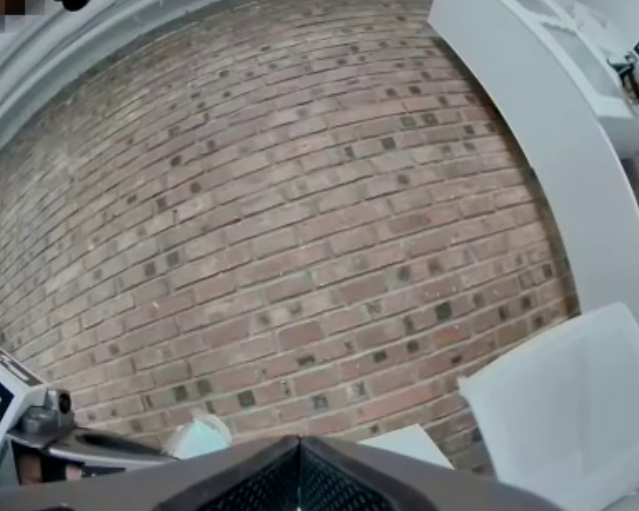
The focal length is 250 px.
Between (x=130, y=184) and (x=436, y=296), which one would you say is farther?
(x=130, y=184)

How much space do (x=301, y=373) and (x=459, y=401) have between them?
0.419 meters

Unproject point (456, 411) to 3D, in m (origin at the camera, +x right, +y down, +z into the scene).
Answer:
(0.364, 0.377, 0.525)

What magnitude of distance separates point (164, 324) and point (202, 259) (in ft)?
0.675

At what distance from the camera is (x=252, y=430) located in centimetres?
51.4

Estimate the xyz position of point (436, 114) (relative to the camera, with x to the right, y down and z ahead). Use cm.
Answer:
(35.3, -44.0, 73.0)

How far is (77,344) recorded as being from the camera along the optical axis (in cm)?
56.2

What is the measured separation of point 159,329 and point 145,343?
61 millimetres

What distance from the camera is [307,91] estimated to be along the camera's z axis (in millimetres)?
749

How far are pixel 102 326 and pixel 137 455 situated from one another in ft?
2.275

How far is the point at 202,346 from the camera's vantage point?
1.857ft

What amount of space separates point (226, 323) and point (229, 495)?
0.587 meters

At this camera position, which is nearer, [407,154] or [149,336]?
[149,336]

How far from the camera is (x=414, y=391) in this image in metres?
0.540

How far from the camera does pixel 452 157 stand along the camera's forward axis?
27.26 inches

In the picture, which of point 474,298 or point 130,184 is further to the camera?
point 130,184

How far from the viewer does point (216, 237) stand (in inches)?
24.98

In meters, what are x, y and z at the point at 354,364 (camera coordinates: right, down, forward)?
(0.088, 0.255, 0.557)

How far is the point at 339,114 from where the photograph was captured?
724 mm

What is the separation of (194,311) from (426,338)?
59.0cm

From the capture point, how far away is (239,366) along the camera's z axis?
0.555m
